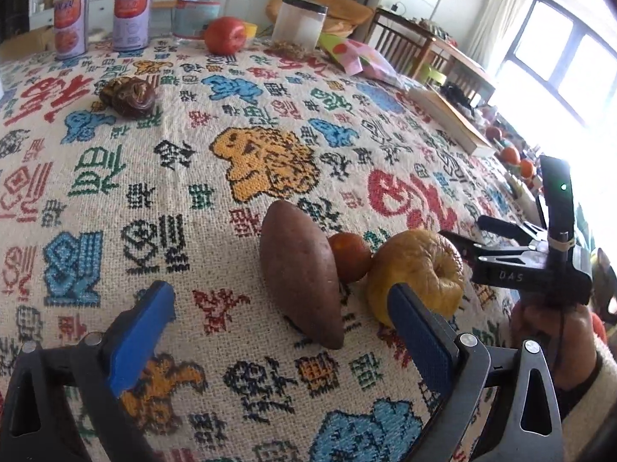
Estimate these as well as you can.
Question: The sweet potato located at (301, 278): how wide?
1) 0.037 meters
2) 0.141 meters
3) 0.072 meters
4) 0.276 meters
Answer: 1

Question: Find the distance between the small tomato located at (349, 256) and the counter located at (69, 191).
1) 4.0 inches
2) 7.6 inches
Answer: 2

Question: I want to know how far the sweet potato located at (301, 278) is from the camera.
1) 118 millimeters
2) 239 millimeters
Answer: 1

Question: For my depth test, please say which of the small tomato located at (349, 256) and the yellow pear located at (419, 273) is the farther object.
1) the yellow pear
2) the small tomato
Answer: 2

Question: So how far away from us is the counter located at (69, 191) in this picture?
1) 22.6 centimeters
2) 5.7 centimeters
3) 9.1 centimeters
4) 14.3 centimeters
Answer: 4

